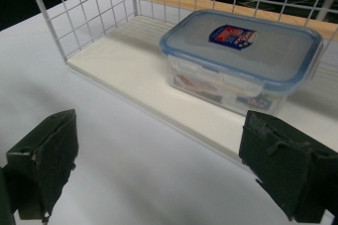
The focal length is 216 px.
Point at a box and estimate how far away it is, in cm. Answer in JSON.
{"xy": [239, 59], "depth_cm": 17.6}
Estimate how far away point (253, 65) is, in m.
0.168
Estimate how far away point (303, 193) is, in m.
0.064
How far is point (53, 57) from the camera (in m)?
0.335
